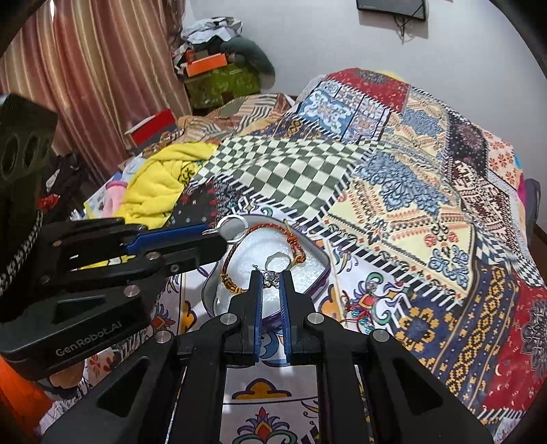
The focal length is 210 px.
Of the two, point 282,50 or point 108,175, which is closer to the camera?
point 282,50

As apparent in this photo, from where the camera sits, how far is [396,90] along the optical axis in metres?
0.44

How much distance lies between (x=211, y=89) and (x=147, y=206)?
4.153 feet

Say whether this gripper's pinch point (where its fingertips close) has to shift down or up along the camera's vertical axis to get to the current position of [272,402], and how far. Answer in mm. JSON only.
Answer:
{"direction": "down", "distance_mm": 94}

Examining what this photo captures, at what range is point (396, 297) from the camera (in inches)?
5.94

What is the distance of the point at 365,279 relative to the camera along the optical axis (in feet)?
0.56

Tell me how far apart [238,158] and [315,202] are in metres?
0.17

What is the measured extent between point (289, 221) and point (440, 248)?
6.31 inches

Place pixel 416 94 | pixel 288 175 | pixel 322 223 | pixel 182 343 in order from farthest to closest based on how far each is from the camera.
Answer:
pixel 416 94 → pixel 288 175 → pixel 322 223 → pixel 182 343

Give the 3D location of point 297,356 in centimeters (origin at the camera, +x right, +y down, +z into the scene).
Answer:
(1.1, 4.7, 6.5)

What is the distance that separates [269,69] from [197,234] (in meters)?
1.66

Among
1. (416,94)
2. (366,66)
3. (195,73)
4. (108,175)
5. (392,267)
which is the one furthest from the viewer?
(108,175)

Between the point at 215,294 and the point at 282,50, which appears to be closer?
the point at 215,294

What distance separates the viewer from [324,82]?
47.9 centimetres

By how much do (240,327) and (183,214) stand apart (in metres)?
0.21

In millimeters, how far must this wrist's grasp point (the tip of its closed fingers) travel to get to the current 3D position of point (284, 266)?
38

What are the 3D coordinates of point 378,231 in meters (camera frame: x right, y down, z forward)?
(0.105, 0.005, 0.178)

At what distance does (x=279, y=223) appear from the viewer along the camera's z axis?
0.589 ft

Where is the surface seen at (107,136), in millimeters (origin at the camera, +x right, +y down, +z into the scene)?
(-1187, -665, 1135)

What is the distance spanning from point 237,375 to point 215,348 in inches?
3.80

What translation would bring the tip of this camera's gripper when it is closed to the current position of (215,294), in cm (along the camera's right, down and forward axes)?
(-4.1, 1.6, 2.5)

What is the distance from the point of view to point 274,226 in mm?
174

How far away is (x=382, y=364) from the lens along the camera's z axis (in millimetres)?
49

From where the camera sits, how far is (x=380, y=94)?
1.451 ft

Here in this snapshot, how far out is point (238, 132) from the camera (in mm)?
786

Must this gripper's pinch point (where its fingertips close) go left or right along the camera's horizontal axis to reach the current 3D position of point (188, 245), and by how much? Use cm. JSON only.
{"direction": "left", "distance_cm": 4.4}

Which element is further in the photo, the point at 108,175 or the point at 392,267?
the point at 108,175
